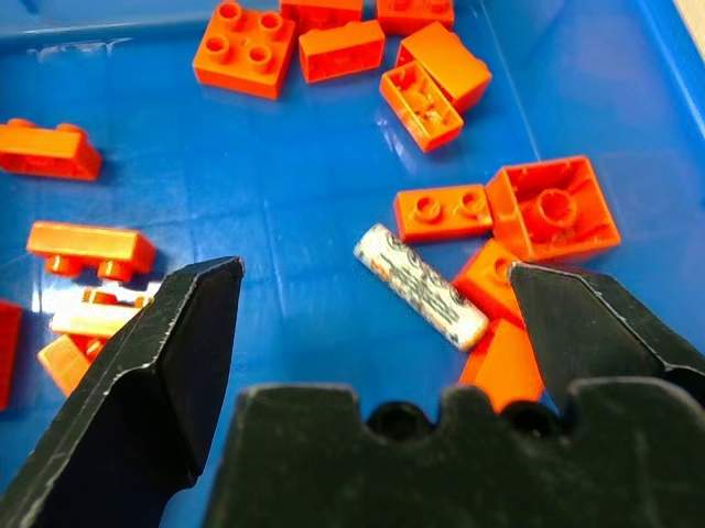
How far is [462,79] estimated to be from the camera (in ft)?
0.50

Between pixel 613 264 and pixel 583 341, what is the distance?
0.247 ft

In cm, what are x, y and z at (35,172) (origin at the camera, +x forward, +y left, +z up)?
(14.0, 10.1, 3.0)

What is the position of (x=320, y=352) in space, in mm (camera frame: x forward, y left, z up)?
(135, 8, -28)

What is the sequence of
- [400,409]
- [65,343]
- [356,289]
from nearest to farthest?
[400,409], [65,343], [356,289]

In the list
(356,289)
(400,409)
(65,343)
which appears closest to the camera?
(400,409)

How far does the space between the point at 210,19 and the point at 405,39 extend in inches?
2.87

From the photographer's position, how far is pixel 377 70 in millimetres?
170

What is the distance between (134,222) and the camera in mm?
143

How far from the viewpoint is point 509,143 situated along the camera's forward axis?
6.48 inches

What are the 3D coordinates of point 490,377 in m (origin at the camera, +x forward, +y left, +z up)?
(0.121, -0.040, -0.032)

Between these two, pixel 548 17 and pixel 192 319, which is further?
pixel 548 17

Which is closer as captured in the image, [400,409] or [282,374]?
[400,409]

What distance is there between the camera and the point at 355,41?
0.503ft

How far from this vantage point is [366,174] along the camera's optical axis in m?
0.16

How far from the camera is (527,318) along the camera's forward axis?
0.10 m

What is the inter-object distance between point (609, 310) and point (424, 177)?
97 mm

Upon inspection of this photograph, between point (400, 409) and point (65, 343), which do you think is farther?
point (65, 343)

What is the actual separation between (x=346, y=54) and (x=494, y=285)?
0.318 ft

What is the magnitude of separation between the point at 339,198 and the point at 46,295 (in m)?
0.10

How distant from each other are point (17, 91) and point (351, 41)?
0.401 ft

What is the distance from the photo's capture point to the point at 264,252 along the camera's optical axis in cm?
14.4

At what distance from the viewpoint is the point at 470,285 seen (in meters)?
0.13
